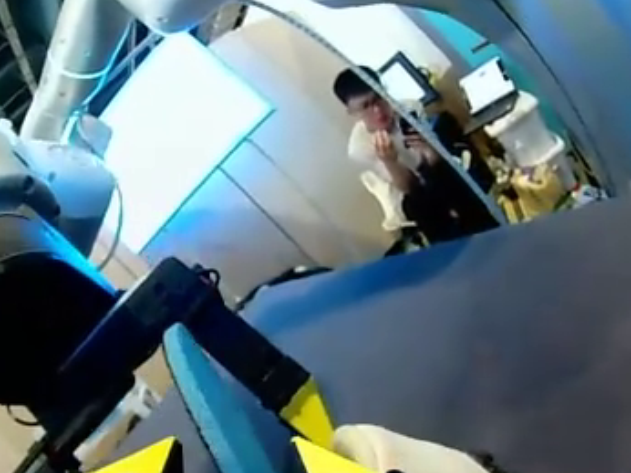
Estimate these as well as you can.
The estimated depth of the surface at x=548, y=444 from the camera is 16cm.
The estimated depth of the surface at x=185, y=17 from the camera is 33cm.
The estimated depth of the surface at x=239, y=251 from the camera is 210cm.
The estimated depth of the surface at x=387, y=245 from the camera is 225cm.
The estimated depth of the surface at x=185, y=192 from the camera is 182cm.
